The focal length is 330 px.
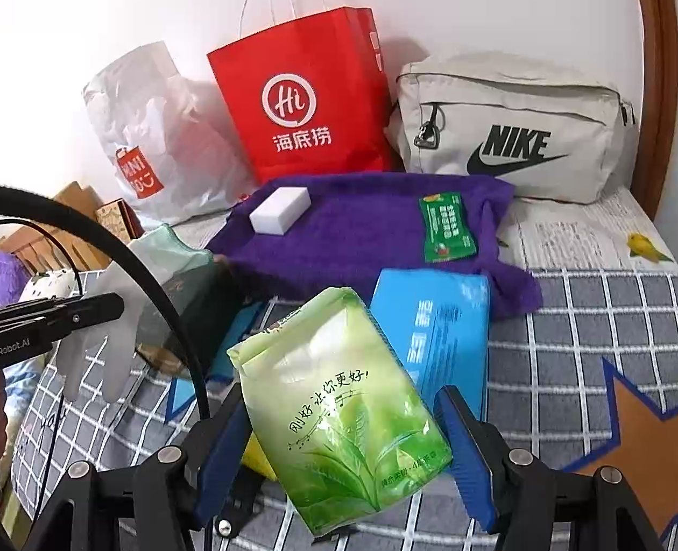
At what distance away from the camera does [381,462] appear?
0.087m

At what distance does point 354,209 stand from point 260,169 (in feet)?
0.652

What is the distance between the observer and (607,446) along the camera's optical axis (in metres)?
0.155

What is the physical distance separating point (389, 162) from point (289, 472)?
454 mm

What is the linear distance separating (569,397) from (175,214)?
1.997 feet

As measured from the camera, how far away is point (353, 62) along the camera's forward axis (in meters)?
0.364

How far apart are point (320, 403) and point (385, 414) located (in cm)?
2.1

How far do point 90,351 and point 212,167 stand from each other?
1.127 feet

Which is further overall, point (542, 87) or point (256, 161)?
point (256, 161)

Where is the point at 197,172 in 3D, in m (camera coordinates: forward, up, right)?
(0.487, 0.171, -0.228)

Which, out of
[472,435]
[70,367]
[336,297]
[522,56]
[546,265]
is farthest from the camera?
[522,56]

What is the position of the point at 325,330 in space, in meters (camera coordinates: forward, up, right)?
(0.109, -0.018, -0.004)

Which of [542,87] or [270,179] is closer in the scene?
[542,87]

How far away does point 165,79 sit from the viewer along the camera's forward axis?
396 mm

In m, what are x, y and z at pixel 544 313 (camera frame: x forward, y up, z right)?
(0.254, -0.030, 0.183)

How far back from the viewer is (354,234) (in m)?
0.400

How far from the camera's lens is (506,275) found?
0.261 meters

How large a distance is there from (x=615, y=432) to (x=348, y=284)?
262 millimetres

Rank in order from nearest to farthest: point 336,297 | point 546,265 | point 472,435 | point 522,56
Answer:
1. point 472,435
2. point 336,297
3. point 546,265
4. point 522,56

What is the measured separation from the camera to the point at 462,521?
6.05 inches

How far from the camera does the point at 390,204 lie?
1.422 ft

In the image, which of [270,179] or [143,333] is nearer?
[143,333]

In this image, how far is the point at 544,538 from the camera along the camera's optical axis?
3.9 centimetres
